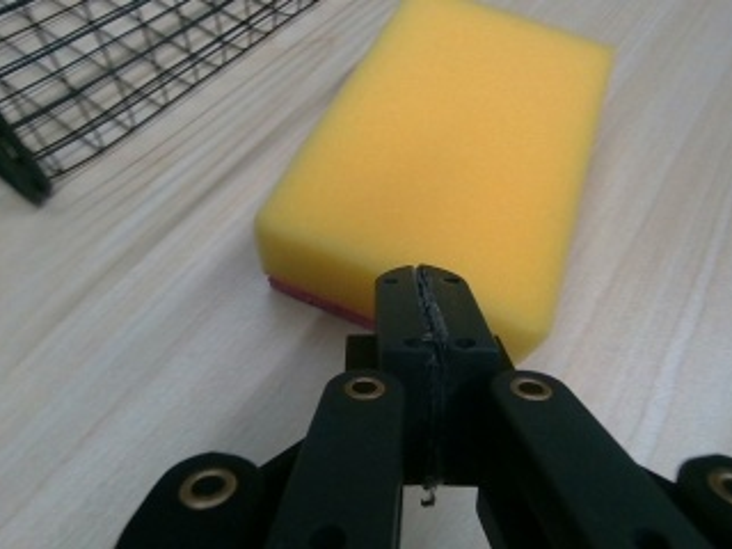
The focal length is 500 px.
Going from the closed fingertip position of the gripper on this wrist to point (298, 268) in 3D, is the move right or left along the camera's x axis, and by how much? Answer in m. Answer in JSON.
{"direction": "left", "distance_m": 0.029}

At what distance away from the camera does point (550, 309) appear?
0.320ft

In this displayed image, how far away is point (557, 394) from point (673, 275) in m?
0.11

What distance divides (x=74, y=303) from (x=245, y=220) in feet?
0.17

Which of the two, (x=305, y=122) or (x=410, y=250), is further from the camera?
(x=305, y=122)

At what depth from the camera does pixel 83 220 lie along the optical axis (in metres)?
0.14

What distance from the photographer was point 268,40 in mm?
187

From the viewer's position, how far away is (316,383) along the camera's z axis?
0.13 m

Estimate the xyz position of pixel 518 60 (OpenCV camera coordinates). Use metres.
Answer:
(0.047, -0.065, 0.150)

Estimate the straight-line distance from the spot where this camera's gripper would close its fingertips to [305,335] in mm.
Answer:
36

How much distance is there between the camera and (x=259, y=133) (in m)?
0.17

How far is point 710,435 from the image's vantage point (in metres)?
0.13

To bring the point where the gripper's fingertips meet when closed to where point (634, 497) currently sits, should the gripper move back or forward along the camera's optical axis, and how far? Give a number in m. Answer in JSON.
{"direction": "back", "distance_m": 0.062}

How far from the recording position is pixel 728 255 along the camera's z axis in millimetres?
157

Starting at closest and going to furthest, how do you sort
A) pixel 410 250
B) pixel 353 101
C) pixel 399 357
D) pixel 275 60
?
pixel 399 357 < pixel 410 250 < pixel 353 101 < pixel 275 60

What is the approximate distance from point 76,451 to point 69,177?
0.271ft

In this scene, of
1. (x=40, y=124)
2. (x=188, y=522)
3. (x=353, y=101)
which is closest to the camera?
(x=188, y=522)

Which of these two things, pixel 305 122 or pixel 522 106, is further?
pixel 305 122

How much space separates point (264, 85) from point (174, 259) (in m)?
0.07

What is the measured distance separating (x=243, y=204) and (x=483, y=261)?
82 millimetres

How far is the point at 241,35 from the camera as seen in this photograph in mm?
187

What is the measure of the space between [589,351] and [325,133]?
0.304 feet

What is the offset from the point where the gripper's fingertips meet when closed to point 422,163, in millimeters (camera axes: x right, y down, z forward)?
(1, -32, 1)

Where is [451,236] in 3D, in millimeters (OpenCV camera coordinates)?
(18, -8, 101)

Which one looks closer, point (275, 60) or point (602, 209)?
point (602, 209)

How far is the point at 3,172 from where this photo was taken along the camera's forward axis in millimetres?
145

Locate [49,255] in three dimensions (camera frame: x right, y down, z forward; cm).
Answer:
(-8.9, -0.5, 13.8)
